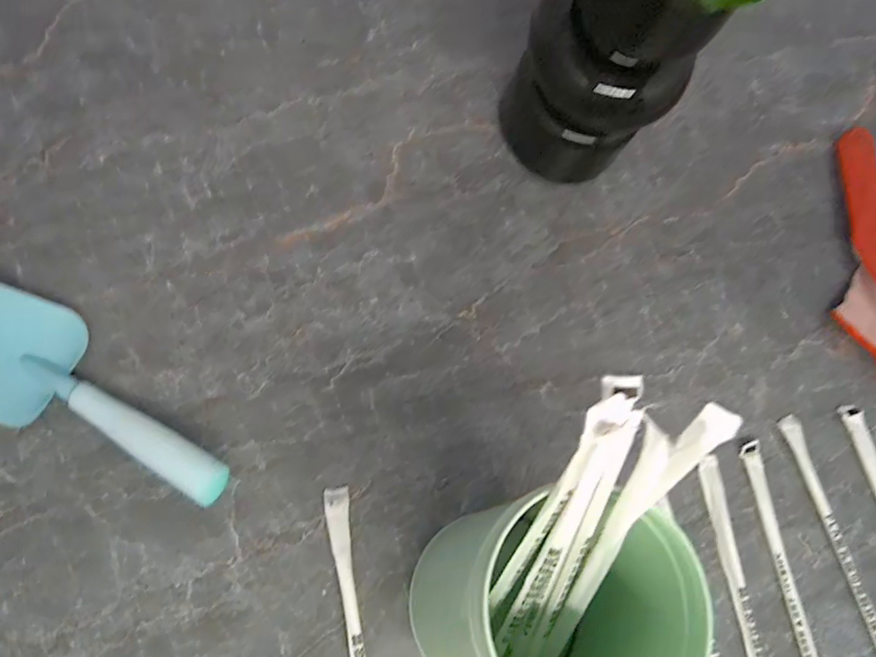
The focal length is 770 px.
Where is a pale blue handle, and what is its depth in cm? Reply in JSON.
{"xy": [169, 456], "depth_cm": 43.7}
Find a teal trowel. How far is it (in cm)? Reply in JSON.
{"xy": [9, 342], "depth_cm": 45.8}
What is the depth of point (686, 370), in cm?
53.2
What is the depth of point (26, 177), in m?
0.490
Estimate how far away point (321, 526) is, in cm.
47.2
